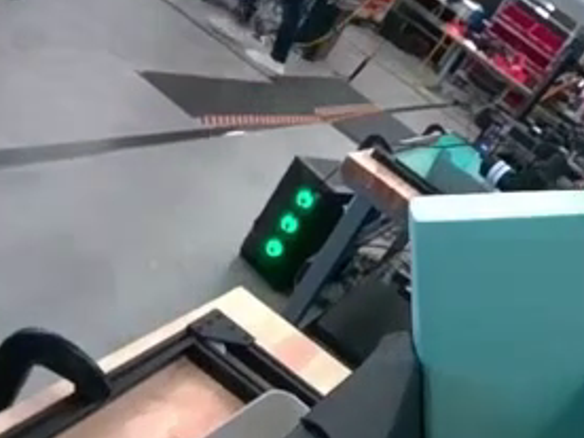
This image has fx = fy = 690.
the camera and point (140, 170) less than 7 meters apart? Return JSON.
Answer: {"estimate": true}
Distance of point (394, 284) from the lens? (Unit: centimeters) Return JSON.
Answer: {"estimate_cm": 278}
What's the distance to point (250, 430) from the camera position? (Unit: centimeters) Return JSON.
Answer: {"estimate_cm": 64}
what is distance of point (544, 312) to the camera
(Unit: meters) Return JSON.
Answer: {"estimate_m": 0.09}
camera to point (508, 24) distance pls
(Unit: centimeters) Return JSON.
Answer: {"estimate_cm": 536}
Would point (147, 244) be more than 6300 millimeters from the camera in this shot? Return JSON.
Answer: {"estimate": false}
